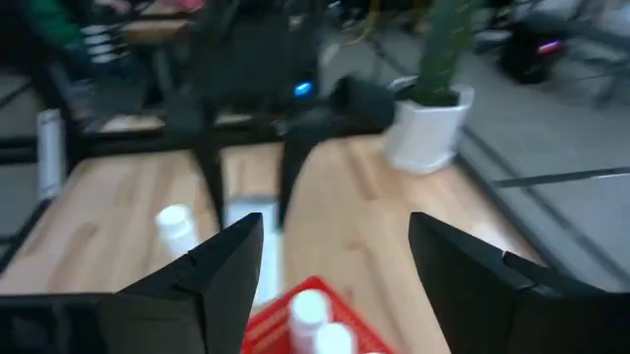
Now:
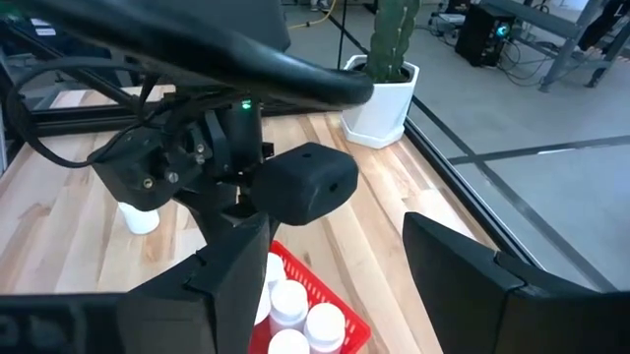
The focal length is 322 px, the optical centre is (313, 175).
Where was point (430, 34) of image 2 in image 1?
[471, 53]
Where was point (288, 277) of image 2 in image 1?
[335, 319]
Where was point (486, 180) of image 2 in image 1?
[537, 205]
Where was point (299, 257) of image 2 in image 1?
[343, 292]
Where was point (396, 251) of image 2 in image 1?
hidden
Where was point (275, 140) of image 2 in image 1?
[318, 166]
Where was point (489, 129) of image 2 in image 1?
[536, 150]
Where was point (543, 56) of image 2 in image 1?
[596, 73]
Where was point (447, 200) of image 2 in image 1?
[502, 233]
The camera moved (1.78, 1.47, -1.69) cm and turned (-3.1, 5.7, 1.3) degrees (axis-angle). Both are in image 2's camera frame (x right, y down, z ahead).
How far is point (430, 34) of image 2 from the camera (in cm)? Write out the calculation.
Same point in image 1: (471, 53)
Lens distortion: small
Corrected for the turn = (471, 53) rotated by (3.1, -5.7, -1.3) degrees = (433, 35)
Shift in x = 433 - 430 = 3 px, too small to triangulate
Depth by eye ≈ 388.1 cm
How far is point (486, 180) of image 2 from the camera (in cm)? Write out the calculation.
Same point in image 1: (537, 205)
Lens distortion: small
Corrected for the turn = (537, 205) rotated by (3.1, -5.7, -1.3) degrees = (492, 182)
Shift in x = 492 - 486 = 6 px, too small to triangulate
Depth by eye ≈ 190.0 cm
